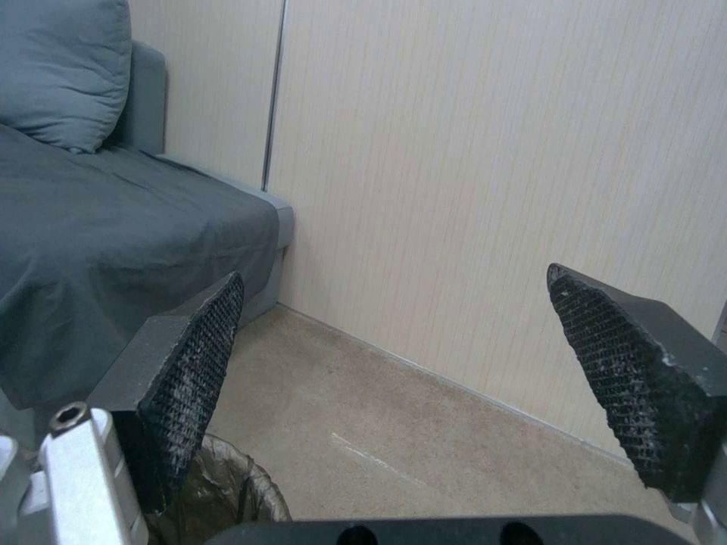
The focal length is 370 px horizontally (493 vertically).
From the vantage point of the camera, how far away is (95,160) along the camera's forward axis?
996 mm

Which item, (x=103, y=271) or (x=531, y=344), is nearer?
(x=103, y=271)

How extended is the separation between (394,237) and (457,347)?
30.8cm

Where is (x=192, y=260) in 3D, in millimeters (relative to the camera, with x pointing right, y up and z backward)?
(-362, 24, -775)

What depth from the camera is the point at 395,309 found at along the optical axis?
114.3 cm

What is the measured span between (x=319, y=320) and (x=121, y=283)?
68.2 centimetres

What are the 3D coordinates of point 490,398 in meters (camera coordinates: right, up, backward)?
(0.367, -0.272, -1.094)

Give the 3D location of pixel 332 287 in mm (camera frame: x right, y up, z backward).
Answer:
(-109, -28, -1205)

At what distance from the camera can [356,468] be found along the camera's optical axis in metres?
0.748

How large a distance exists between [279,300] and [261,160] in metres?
0.354

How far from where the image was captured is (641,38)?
0.812m

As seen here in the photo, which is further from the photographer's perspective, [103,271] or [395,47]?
[395,47]

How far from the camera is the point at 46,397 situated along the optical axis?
0.561 m

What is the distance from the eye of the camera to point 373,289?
3.787 ft

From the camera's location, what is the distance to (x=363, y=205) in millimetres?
1112

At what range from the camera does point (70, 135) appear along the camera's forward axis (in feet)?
3.377

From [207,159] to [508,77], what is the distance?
975 mm

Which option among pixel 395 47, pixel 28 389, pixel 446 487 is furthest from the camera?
pixel 395 47

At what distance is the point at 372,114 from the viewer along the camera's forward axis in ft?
3.440

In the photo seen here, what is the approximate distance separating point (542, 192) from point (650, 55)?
0.301 m

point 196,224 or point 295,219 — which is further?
point 295,219

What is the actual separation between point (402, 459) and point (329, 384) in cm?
25.6

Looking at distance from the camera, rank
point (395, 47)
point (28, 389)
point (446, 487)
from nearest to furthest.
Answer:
point (28, 389), point (446, 487), point (395, 47)
